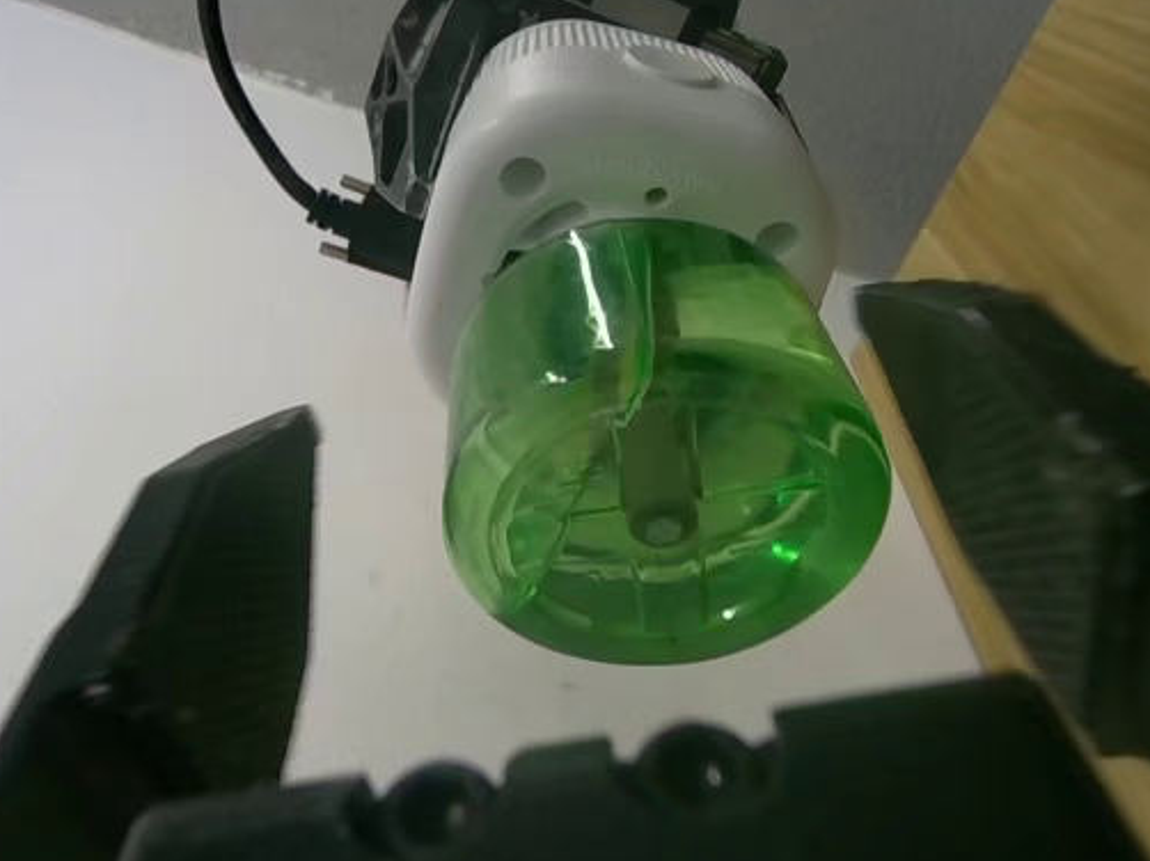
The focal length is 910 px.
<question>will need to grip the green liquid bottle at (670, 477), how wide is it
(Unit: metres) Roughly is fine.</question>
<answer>around 0.05 m</answer>
